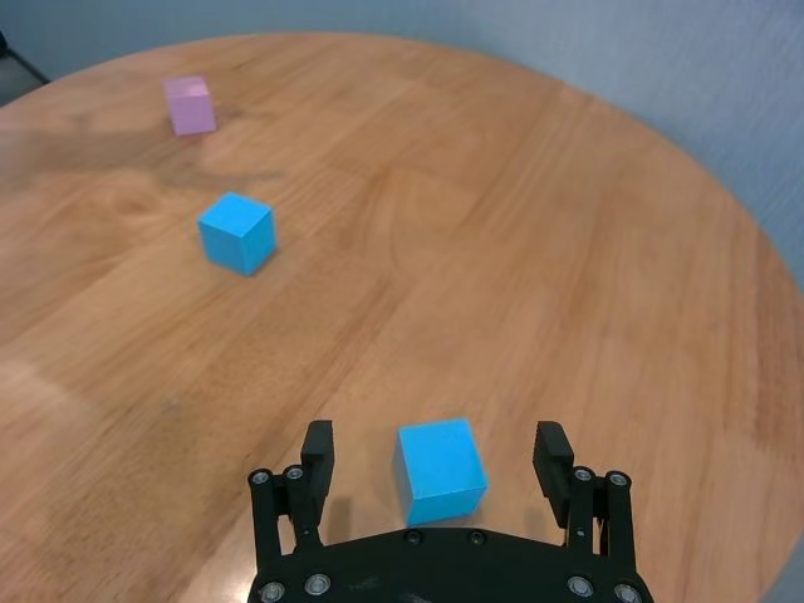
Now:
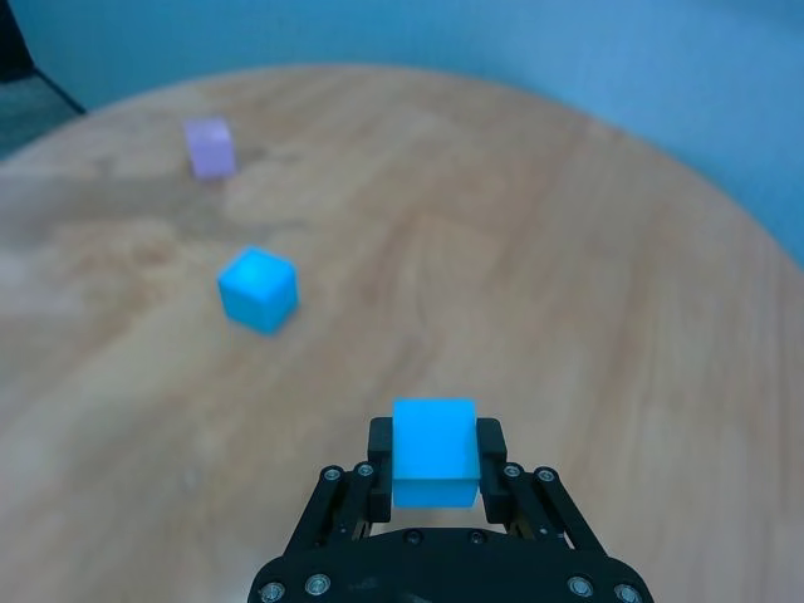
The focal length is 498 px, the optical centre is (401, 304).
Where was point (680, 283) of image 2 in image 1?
[642, 231]
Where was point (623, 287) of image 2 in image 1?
[588, 234]
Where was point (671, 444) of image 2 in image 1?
[627, 370]
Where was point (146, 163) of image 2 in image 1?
[125, 121]
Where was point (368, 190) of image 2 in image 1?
[345, 146]
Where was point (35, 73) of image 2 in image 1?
[9, 53]
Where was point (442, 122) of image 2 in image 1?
[418, 85]
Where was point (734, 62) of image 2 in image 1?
[696, 23]
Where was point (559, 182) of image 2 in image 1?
[530, 141]
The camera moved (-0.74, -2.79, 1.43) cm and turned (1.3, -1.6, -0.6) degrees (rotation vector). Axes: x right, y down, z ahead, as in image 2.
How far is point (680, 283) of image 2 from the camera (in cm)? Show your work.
In image 1: (642, 231)
Lens distortion: small
Without the rotation = (642, 231) rotated by (-1.3, 1.6, 0.6) degrees = (659, 244)
Parallax in y = 244 - 283 = -39 px
Pixels from centre = 244 - 304 = -60 px
Depth = (focal length * move down - pixels from centre * move ahead) / parallax = (498 * (-2.79) - (-60) * 1.43) / (-39) = (-1389.42 - (-85.8)) / (-39) = -1303.62 / (-39) = 33.4 cm
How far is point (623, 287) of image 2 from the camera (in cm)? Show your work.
In image 1: (588, 234)
Lens distortion: small
Without the rotation = (588, 234) rotated by (-1.3, 1.6, 0.6) degrees = (604, 247)
Parallax in y = 247 - 287 = -40 px
Pixels from centre = 247 - 304 = -57 px
Depth = (focal length * move down - pixels from centre * move ahead) / parallax = (498 * (-2.79) - (-57) * 1.43) / (-40) = (-1389.42 - (-81.51)) / (-40) = -1307.91 / (-40) = 32.7 cm
